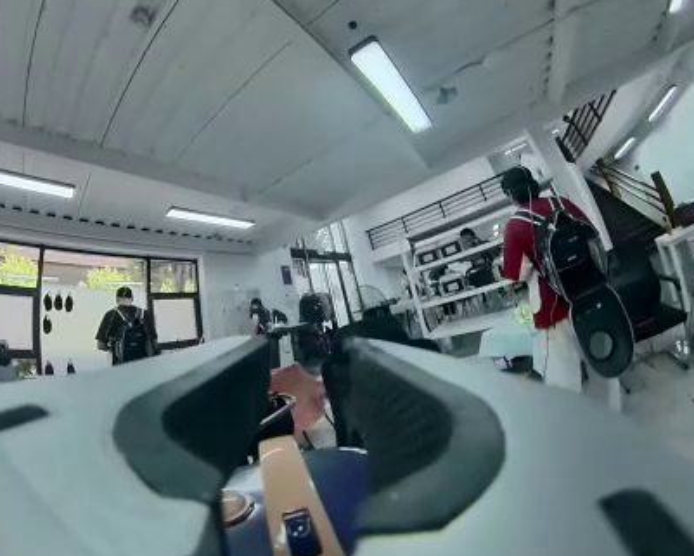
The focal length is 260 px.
1. distance camera pixel (x=102, y=361)
No need to be exact.
From the look of it, pixel (x=102, y=361) is 2.9 m from the camera.
2. Pixel (x=321, y=388) vs pixel (x=407, y=75): is the first one nearer the camera? Answer yes or no.
No.
3. For this image, determine the depth of pixel (x=220, y=68). No need to be exact.
Along the camera's viewing axis, pixel (x=220, y=68) is 1.3 m out.
4. Depth reading at pixel (x=554, y=172)? No need to be exact.
The distance from the camera to pixel (x=554, y=172) comes out to 2.6 m.
5. Along the viewing direction, how far away is pixel (x=497, y=14)? No need to be exact.
The estimated depth of pixel (x=497, y=14) from the camera is 1.3 m.
6. How far does the camera sit from pixel (x=327, y=220)? No need to be exact.
The distance from the camera to pixel (x=327, y=220) is 4.3 m.
